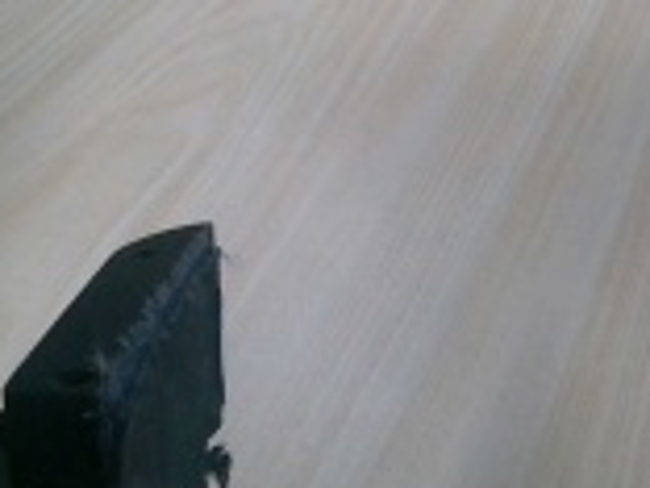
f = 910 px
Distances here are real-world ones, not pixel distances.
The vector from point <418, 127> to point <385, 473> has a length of 11.4 cm.
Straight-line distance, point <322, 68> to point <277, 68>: 1.5 cm.
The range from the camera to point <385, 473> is 19.3 cm.
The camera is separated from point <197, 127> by 27.6 cm.
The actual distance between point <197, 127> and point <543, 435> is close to 14.0 cm.
